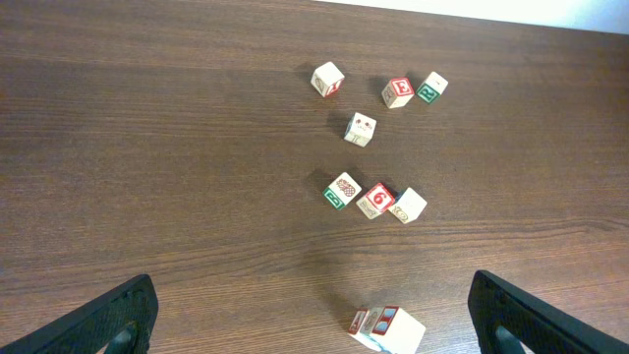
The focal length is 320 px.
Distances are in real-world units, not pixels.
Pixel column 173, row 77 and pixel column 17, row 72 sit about 169 millimeters from each other.
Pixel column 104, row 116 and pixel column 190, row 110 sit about 96 millimeters from each other.
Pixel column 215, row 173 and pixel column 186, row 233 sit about 77 millimeters from each other.
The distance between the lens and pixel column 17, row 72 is 368 millimeters.
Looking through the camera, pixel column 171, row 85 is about 408 millimeters away.
